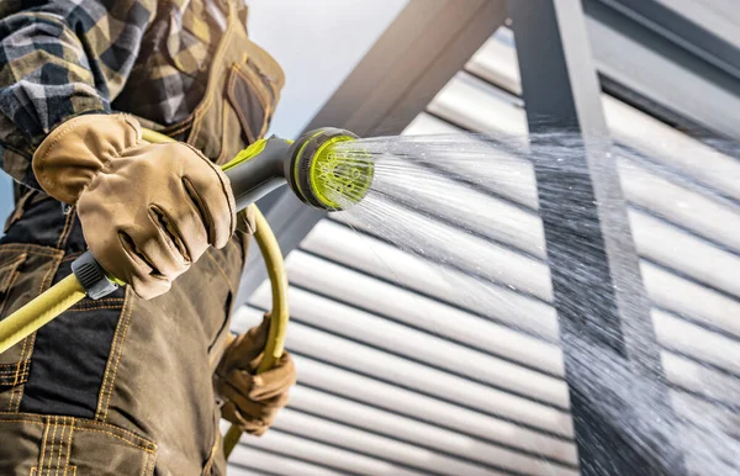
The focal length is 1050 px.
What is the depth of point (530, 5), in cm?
128.9
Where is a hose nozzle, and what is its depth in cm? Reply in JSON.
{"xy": [304, 169], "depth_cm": 89.0}
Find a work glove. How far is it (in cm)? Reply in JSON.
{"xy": [136, 197], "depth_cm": 86.8}
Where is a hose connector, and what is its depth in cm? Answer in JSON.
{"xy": [93, 276], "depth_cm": 85.8}
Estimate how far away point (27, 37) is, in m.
1.05
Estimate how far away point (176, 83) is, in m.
1.21
